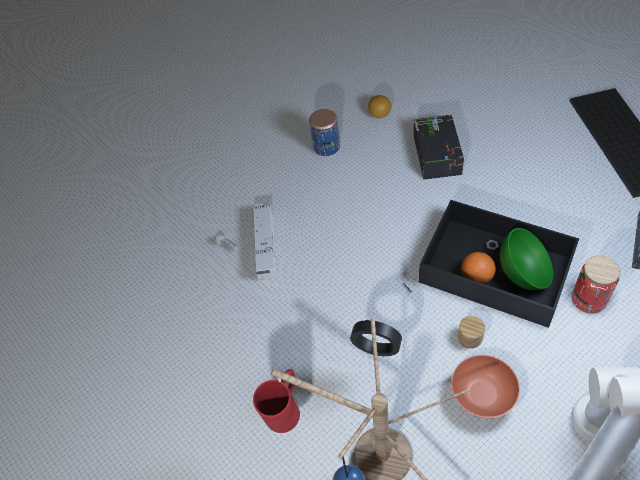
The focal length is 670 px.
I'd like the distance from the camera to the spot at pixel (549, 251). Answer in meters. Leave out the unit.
1.56
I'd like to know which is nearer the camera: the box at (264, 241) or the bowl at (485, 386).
bowl
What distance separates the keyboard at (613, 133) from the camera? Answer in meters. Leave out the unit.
1.74
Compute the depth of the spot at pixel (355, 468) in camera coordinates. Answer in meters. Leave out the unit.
1.15
